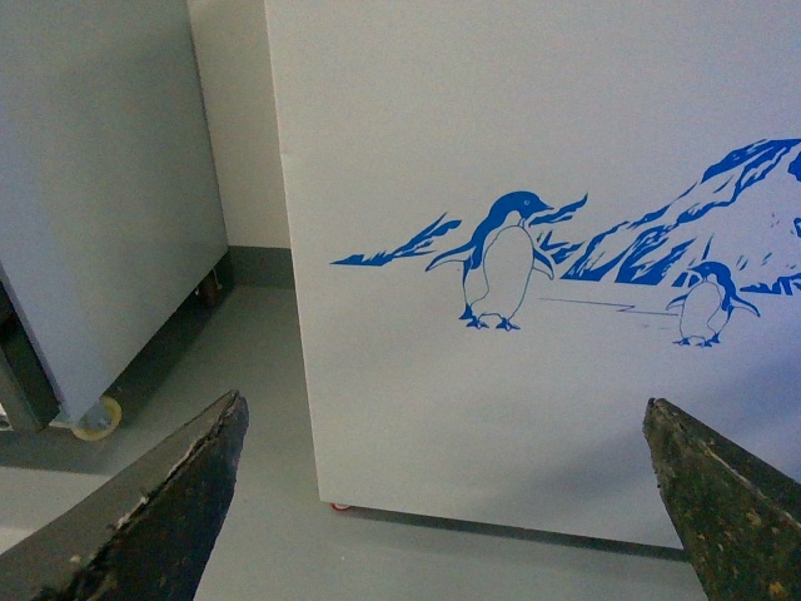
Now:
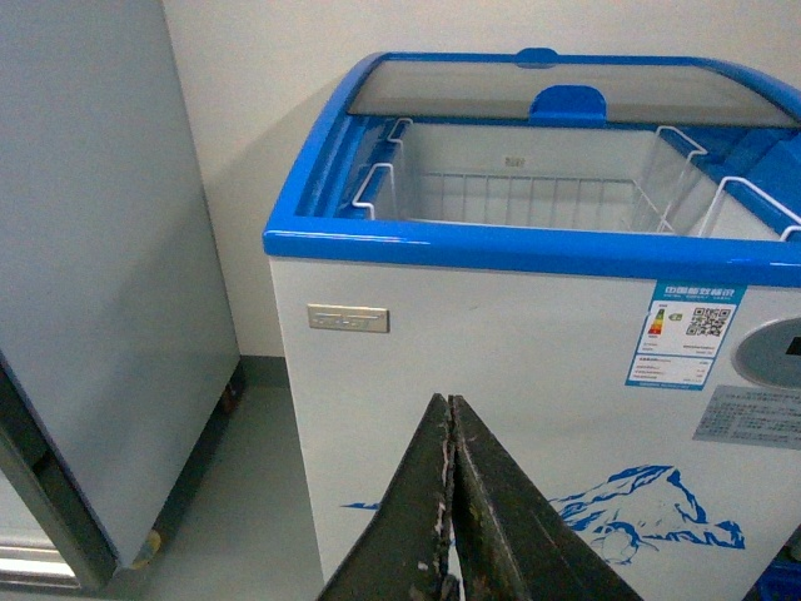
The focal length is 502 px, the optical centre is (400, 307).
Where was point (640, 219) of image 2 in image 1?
hidden
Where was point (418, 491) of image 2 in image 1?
on the gripper
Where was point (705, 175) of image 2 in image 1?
hidden
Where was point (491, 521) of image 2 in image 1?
on the gripper
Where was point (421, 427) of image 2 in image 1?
on the gripper
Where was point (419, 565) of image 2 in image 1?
on the gripper
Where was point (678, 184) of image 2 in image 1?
hidden
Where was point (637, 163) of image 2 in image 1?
hidden
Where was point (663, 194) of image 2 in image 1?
hidden
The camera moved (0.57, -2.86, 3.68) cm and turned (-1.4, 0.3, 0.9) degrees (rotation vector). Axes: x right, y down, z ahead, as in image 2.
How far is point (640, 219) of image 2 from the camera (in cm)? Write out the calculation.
Match in image 1: hidden, so can't triangulate
Depth by eye ≈ 79.9 cm
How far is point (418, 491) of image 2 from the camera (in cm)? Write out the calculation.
Match in image 1: it moves with the camera, so can't triangulate
Depth by eye ≈ 7.1 cm
